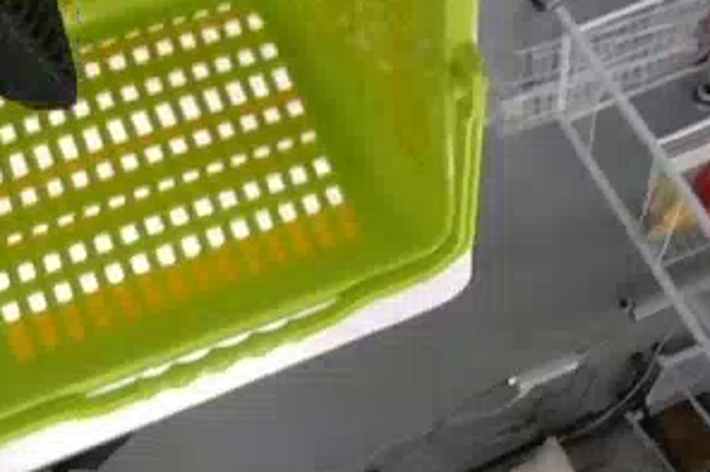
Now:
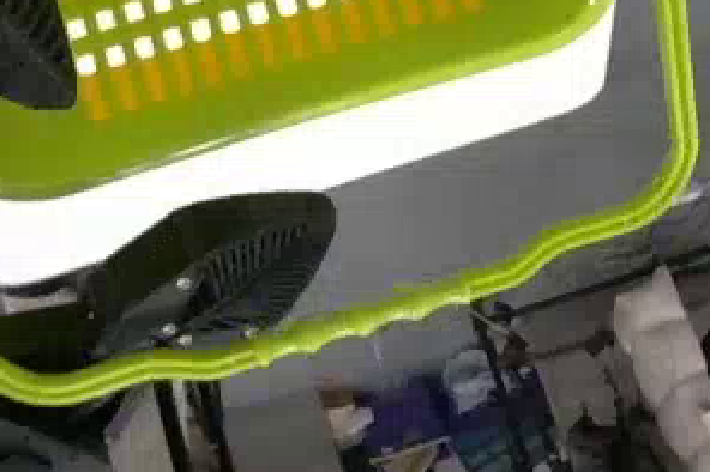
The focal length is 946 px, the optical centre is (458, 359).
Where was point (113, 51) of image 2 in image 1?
[35, 298]
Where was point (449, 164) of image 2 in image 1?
[335, 359]
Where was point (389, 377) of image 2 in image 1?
out of view
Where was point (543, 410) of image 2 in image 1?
out of view
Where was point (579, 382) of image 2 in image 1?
out of view
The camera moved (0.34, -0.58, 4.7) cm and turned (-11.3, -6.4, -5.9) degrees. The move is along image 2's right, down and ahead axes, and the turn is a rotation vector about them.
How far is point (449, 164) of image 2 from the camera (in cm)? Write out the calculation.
Match in image 1: (335, 359)
Lens distortion: small
Without the rotation = (335, 359) rotated by (11.3, 6.4, 5.9) degrees = (450, 163)
Parallax in x = 450 - 449 = 1 px, too small to triangulate
Depth ~ 257.0 cm
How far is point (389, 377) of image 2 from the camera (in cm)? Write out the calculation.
Match in image 1: out of view, so can't triangulate
Depth ~ 418.7 cm
